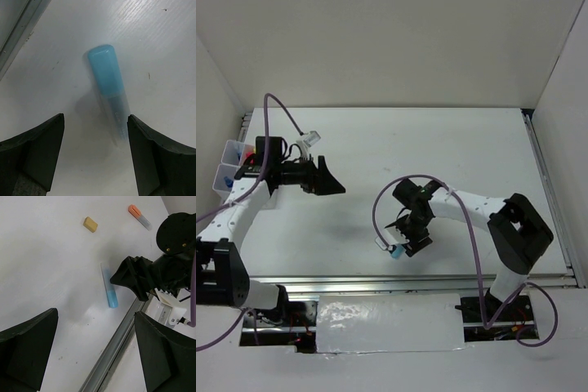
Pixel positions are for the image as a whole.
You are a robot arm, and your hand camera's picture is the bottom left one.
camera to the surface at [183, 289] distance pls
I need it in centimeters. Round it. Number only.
70
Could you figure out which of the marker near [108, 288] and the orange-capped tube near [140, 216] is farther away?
orange-capped tube
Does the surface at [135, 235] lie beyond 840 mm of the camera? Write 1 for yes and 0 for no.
0
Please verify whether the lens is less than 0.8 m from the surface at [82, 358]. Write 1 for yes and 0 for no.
1
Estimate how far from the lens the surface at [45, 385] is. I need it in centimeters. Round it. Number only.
30
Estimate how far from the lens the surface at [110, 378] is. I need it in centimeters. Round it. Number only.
39
